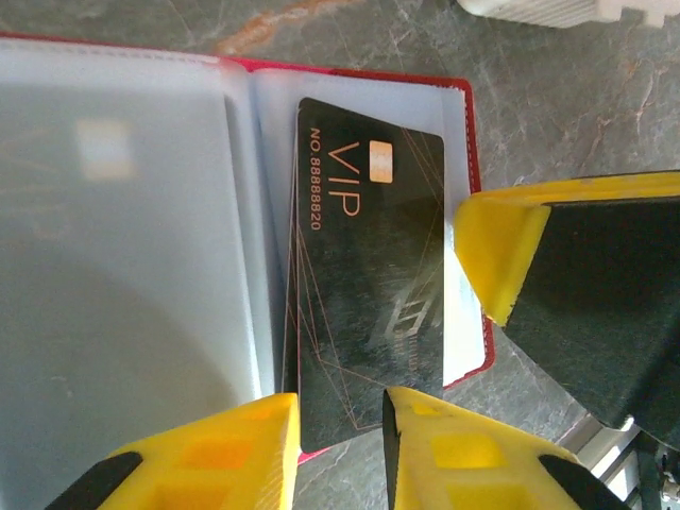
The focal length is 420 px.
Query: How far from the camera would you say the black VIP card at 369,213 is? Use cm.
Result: That's 11.2 cm.
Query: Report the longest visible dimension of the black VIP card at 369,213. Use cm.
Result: I'd put the black VIP card at 369,213 at 8.5 cm.
